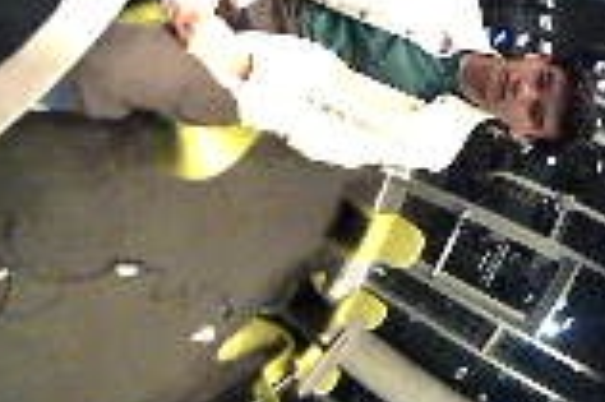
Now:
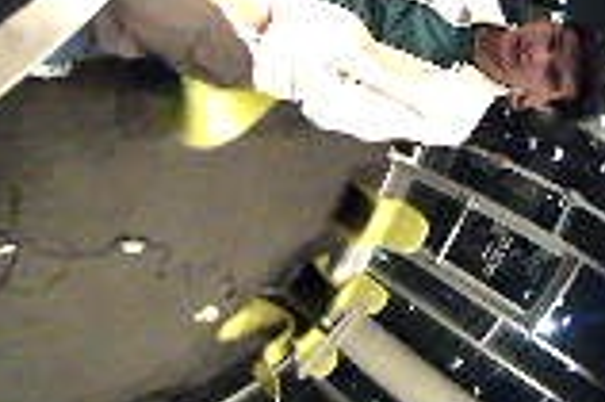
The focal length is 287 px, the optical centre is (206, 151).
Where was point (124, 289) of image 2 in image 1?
[120, 312]
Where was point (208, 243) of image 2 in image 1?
[203, 265]
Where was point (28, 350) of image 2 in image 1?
[26, 374]
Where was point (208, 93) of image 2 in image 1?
[197, 127]
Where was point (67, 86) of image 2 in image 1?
[60, 119]
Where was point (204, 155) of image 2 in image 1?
[197, 181]
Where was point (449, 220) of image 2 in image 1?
[445, 231]
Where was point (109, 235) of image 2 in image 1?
[104, 260]
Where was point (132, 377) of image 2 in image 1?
[130, 399]
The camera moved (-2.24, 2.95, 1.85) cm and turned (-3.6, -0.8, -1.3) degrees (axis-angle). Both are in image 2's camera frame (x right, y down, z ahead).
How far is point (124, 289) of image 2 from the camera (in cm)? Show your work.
In image 1: (120, 312)
Lens distortion: too large to triangulate
Depth by eye ≈ 142.3 cm
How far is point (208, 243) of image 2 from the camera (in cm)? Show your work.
In image 1: (203, 265)
Lens distortion: small
Corrected for the turn = (203, 265) rotated by (3.6, 0.8, 1.3) degrees = (205, 245)
Parallax in x = 205 - 208 = -3 px, too small to triangulate
Depth by eye ≈ 166.5 cm
